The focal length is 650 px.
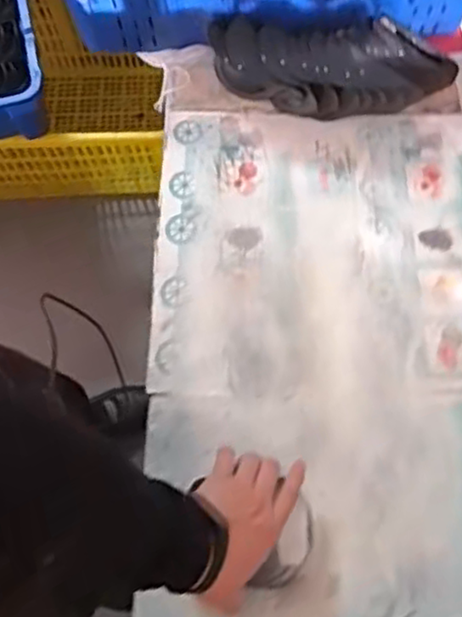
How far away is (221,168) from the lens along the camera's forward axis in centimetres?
90.1

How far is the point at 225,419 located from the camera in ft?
2.672

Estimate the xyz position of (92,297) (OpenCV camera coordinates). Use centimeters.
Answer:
(-33.7, -4.7, 169.8)

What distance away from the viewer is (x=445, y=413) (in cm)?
81.1

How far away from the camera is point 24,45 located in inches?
48.28

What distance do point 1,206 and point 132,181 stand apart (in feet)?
1.141

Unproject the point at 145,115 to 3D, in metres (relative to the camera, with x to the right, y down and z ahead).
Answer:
(-0.237, -0.545, 1.780)

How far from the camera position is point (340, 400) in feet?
2.701

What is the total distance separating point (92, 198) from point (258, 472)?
1.192 m

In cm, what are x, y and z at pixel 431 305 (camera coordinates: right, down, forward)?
(25.9, -0.9, 84.2)

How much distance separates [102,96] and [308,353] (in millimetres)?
1287

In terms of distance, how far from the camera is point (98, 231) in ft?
5.694

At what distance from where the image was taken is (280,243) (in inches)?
34.29

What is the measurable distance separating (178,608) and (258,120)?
0.596 m

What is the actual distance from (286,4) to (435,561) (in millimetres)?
710

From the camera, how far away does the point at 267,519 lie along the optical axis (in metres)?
0.679

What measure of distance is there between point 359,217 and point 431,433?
28.3cm

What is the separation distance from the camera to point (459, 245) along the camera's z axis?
86.3 cm
